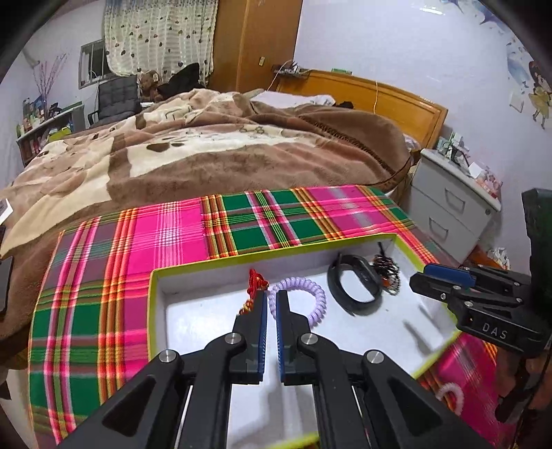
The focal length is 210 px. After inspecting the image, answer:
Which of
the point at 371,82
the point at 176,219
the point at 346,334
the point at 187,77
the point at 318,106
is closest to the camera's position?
the point at 346,334

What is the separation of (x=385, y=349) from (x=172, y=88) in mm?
2401

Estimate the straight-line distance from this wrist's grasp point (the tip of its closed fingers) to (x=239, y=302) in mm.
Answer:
65

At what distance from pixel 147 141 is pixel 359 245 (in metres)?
0.76

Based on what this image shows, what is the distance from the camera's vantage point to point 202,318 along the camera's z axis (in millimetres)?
167

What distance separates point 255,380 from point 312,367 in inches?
0.82

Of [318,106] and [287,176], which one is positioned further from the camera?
[318,106]

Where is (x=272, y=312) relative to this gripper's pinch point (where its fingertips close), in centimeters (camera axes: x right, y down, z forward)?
(-0.1, 2.7, 4.7)

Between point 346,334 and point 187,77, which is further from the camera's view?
point 187,77

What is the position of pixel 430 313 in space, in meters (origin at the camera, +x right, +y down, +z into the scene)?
(0.186, 0.086, 0.191)

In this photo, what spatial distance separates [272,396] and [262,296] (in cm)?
8.5

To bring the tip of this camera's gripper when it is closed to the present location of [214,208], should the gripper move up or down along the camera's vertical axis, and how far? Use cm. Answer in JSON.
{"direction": "up", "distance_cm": 7.9}

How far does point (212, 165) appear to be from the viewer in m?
0.50

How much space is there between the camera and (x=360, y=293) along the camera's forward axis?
205 mm

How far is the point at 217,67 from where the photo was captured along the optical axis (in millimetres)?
1583

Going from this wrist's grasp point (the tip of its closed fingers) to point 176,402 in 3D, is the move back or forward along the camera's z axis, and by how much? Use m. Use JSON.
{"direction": "back", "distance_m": 0.083}

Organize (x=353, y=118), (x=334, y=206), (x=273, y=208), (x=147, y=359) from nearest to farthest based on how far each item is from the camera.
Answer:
(x=147, y=359)
(x=273, y=208)
(x=334, y=206)
(x=353, y=118)

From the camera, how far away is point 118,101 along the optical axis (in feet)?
4.40

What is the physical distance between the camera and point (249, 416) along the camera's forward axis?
0.11m

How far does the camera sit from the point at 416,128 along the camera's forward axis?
33.99 inches

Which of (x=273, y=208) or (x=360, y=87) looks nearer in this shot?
(x=273, y=208)

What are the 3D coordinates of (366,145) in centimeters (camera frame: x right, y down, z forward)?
(36.3, -37.8, 71.5)

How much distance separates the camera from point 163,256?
0.21m

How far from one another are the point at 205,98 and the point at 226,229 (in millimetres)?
1137

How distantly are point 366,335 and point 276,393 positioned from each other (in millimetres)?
97

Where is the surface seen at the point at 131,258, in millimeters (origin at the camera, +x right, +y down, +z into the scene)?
(-160, 19, 200)

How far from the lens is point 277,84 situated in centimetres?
157.8
